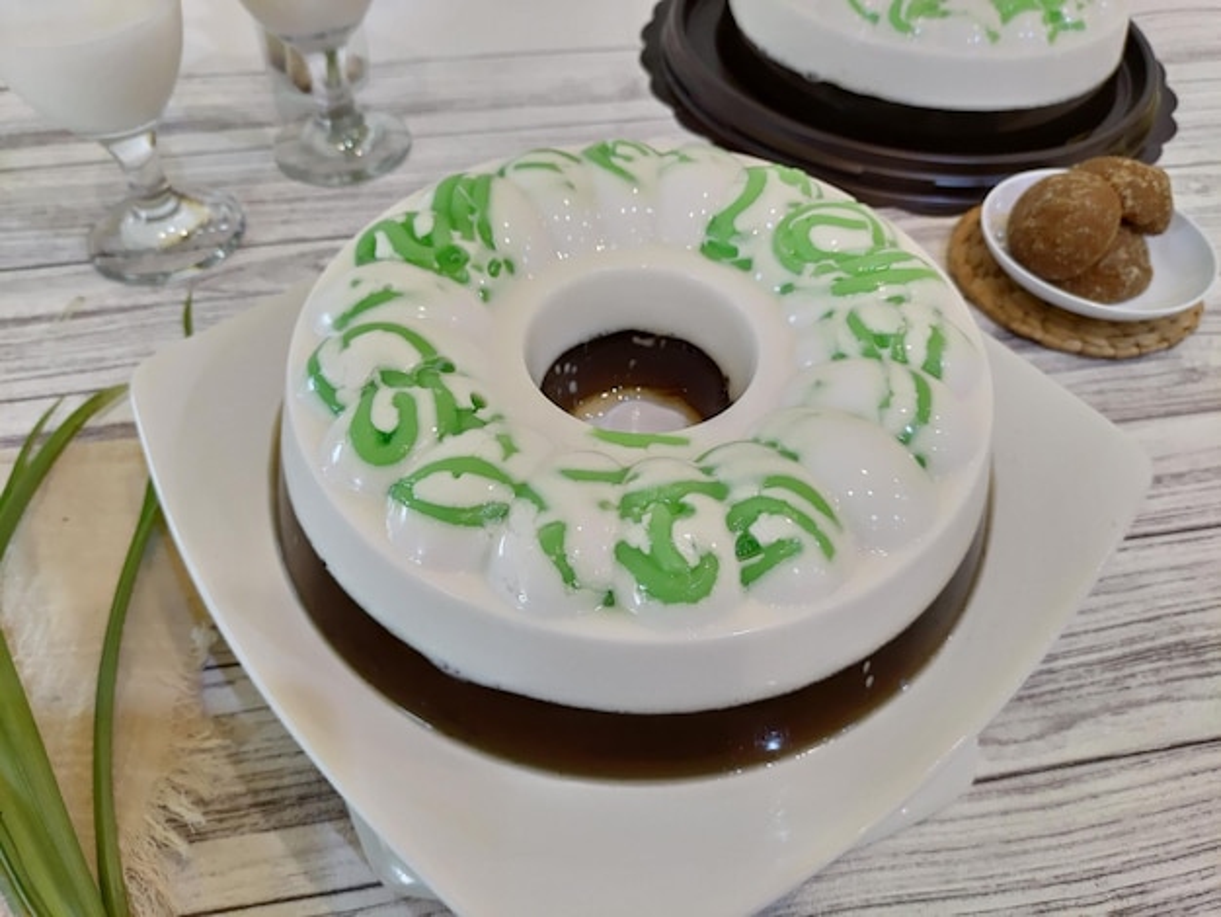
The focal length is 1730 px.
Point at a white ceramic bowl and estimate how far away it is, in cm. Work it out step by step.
Position in the image: (1165, 256)
Opposite edges: (982, 225), (1208, 287)
Size in the image = sqrt((1208 - 982)**2 + (287 - 225)**2) = 234 px
Real size ~ 9.7 cm
Depth = focal length * real size / size in the image = 1730 * 9.7 / 234 = 71.7 cm
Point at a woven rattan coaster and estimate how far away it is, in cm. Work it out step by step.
Position in the image: (1048, 317)
Opposite edges: (948, 264), (1173, 346)
Size in the image = sqrt((1173 - 948)**2 + (346 - 264)**2) = 239 px
Real size ~ 9.7 cm
Depth = focal length * real size / size in the image = 1730 * 9.7 / 239 = 70.2 cm
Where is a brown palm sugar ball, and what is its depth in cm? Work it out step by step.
Position in the image: (1063, 223)
Opposite edges: (1017, 260), (1110, 188)
Size in the image = sqrt((1110 - 1017)**2 + (260 - 188)**2) = 118 px
Real size ~ 4.7 cm
Depth = focal length * real size / size in the image = 1730 * 4.7 / 118 = 68.9 cm
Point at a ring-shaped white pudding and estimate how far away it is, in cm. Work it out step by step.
Position in the image: (609, 504)
Opposite edges: (287, 410), (989, 445)
Size in the image = sqrt((989 - 287)**2 + (445 - 410)**2) = 703 px
Real size ~ 21.0 cm
Depth = focal length * real size / size in the image = 1730 * 21.0 / 703 = 51.7 cm
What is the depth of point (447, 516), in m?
0.494
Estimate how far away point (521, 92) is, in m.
0.841
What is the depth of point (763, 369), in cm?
54.5
